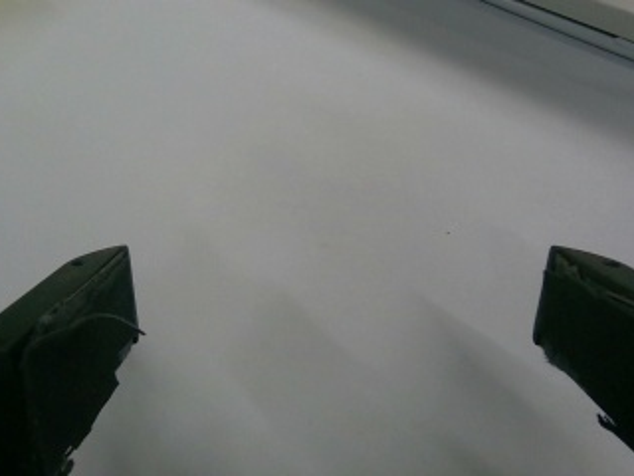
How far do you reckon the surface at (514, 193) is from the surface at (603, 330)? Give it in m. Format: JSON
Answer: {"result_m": 0.079}
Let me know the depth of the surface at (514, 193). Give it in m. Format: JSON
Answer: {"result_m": 0.145}
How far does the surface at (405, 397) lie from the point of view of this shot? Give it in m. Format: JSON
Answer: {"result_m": 0.116}
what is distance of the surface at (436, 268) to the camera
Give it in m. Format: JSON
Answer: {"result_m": 0.133}
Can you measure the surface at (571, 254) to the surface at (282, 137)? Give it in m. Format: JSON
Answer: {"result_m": 0.106}
